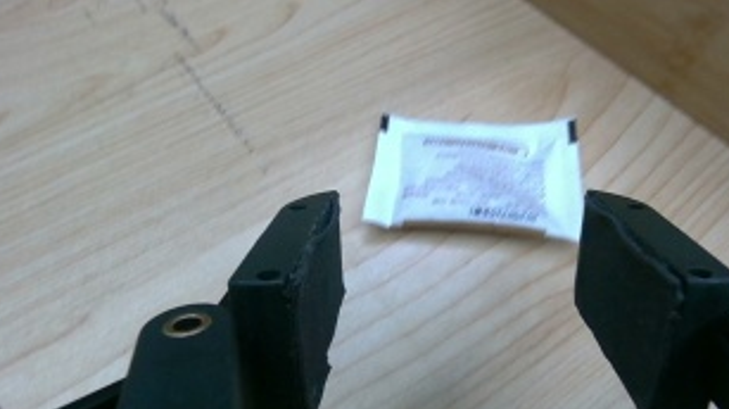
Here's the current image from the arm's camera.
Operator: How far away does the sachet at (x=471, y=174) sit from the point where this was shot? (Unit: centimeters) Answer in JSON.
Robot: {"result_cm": 16.3}
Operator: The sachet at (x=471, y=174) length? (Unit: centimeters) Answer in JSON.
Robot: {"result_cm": 6.6}
